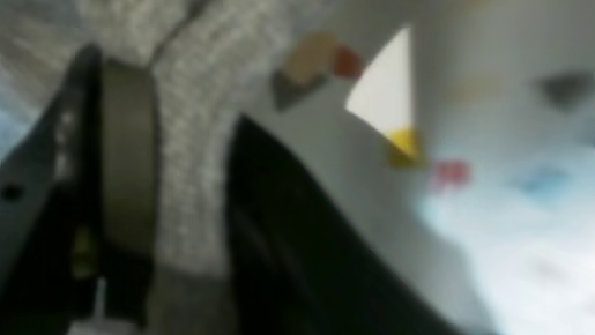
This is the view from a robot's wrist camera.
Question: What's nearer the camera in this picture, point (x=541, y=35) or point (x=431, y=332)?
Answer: point (x=431, y=332)

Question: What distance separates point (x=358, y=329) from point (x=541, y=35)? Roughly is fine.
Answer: 7 centimetres

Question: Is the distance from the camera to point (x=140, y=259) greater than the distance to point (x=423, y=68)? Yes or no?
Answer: no

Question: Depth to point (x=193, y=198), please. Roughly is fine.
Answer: 9 centimetres

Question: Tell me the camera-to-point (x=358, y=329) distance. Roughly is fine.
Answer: 7 centimetres

